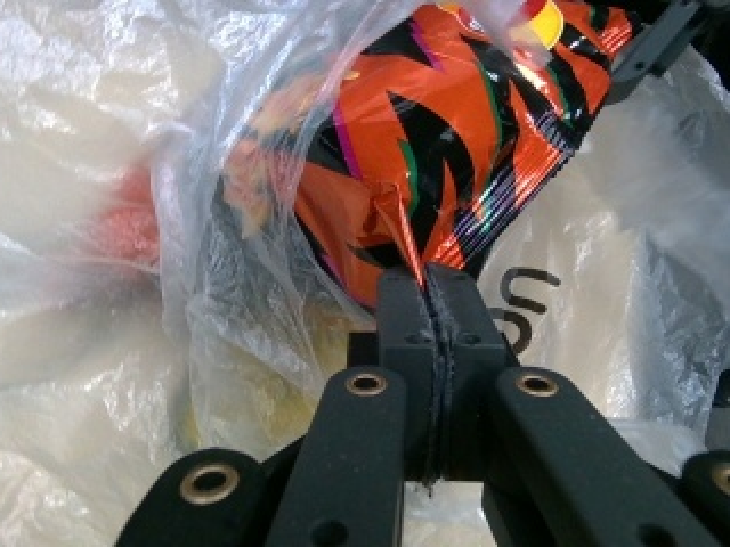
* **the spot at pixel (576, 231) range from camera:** 11 inches
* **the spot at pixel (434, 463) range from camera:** 3 inches
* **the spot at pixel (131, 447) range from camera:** 8 inches
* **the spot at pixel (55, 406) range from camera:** 8 inches
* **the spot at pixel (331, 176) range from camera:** 5 inches
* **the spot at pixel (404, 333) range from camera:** 3 inches
